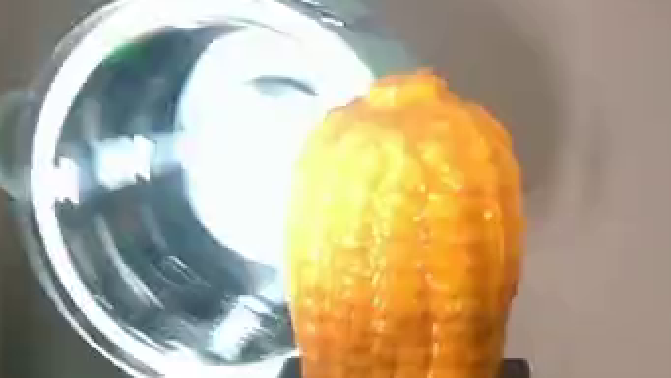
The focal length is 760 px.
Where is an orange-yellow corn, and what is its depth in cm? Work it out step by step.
Pixel: (406, 209)
Edges: (296, 333), (502, 333)
Apparent span = 502 − 296 = 206 px
Actual span ≈ 3.5 cm
Distance from the camera = focal length × actual span ÷ apparent span = 760 × 3.5 ÷ 206 = 12.9 cm
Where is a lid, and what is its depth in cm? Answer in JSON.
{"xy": [144, 162], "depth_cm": 47.8}
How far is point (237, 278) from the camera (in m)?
0.488
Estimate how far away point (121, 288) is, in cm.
45.6
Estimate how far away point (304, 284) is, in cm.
12.8
